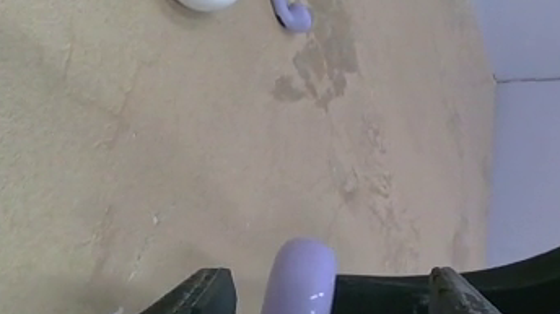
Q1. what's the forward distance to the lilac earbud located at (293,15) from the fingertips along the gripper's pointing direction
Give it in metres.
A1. 0.190

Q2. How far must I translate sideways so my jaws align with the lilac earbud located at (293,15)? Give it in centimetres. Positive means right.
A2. -2.4

